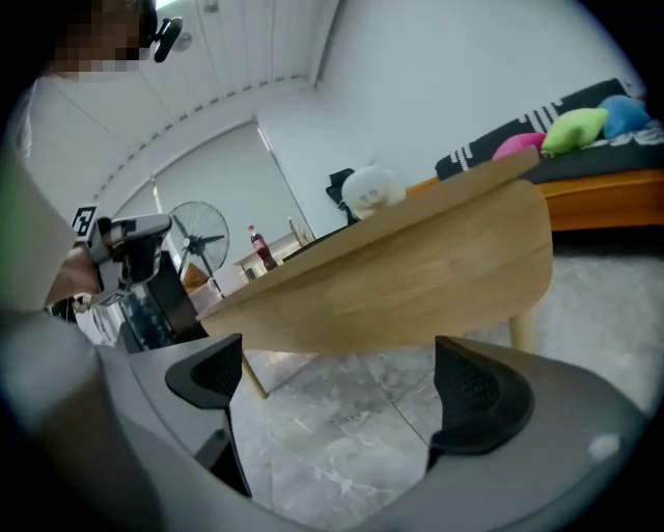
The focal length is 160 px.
Input: From the camera, how far is point (353, 135)?
1) 1.79 meters
2) 0.90 meters
Output: 1
Input: If I'm looking through this camera, how far away is point (254, 149)?
1) 0.84 meters
2) 3.41 meters
3) 1.69 meters
4) 6.88 meters
Output: 3
Input: Distance from point (260, 178) to point (215, 249)?
1) 2.17 meters
2) 1.09 meters
Output: 2
Input: Would you say point (260, 178) lies more than 3 meters from where the camera is?
1) No
2) Yes
Output: 1
